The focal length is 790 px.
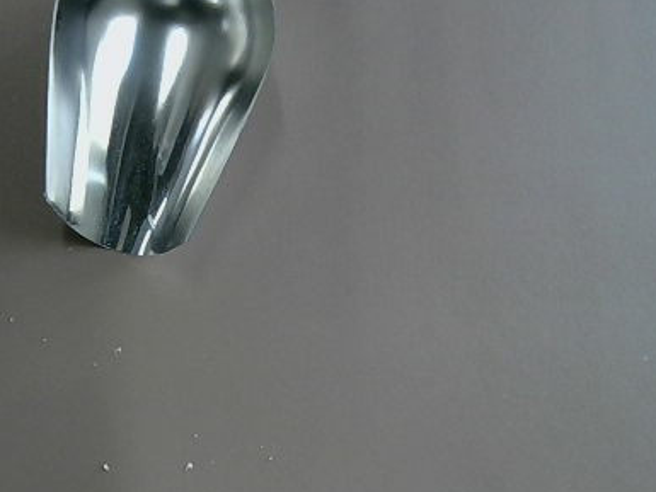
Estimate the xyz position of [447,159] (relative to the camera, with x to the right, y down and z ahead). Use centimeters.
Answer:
(5.6, -4.1, 38.7)

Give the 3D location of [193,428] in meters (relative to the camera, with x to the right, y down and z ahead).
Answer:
(-0.063, 0.086, 0.362)

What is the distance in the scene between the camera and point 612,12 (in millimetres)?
403

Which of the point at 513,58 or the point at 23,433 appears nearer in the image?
the point at 23,433

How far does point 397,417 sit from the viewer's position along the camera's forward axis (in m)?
0.372

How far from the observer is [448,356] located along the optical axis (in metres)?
0.378

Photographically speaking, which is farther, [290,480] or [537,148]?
[537,148]

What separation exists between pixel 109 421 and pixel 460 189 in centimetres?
19.9

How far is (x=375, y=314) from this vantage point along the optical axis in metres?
0.376

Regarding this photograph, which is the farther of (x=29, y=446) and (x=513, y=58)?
(x=513, y=58)

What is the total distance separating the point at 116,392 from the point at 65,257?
68 mm

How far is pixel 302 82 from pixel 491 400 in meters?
0.176

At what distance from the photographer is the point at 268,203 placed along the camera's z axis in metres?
0.377

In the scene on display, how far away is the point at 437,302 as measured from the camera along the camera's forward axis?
0.380 meters

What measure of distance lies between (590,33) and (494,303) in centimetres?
13.9

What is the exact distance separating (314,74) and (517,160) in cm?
10.5

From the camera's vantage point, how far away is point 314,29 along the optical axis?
38.7 centimetres

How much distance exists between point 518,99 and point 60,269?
9.20 inches

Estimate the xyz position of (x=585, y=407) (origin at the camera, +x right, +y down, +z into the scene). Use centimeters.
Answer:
(12.1, 7.7, 38.2)

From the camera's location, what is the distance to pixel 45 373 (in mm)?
357

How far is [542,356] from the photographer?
382 mm
